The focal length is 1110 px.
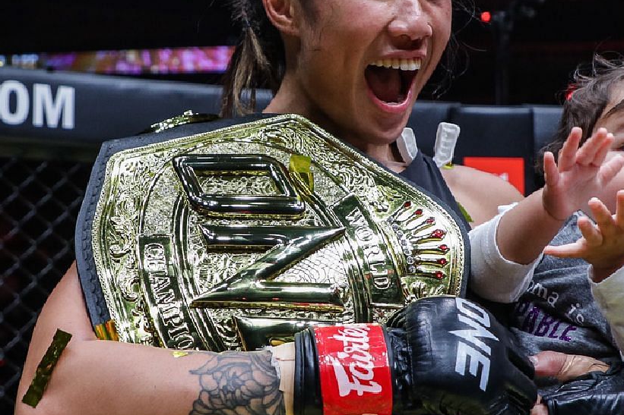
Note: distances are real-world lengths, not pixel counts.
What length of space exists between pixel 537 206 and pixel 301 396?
275 millimetres

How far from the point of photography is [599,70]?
136cm

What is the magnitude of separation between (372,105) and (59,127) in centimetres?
67

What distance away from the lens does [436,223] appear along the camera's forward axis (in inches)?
41.5

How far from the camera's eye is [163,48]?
230 inches

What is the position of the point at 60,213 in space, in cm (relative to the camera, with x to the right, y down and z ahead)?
(-109, 3, 496)

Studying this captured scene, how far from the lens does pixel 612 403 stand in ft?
3.20

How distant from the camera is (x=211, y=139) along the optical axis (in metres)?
1.08

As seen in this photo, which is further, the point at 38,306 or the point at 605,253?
the point at 38,306

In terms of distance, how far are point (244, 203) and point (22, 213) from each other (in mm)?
4191

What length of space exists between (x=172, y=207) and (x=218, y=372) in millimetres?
185

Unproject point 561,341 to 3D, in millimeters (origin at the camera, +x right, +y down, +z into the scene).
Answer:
(254, 137, 1110)

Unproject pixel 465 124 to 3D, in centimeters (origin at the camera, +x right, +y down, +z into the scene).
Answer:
(24, -13, 171)

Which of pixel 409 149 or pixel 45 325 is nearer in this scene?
pixel 45 325

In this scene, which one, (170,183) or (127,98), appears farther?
(127,98)

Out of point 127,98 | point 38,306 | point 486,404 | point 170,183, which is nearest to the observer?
point 486,404

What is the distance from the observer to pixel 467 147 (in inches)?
67.2

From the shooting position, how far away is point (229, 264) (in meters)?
0.99

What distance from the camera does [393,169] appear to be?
1136 millimetres

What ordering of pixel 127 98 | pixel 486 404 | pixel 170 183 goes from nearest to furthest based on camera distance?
1. pixel 486 404
2. pixel 170 183
3. pixel 127 98

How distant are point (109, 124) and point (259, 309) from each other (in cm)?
73

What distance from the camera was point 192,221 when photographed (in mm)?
1008

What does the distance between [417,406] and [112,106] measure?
35.3 inches
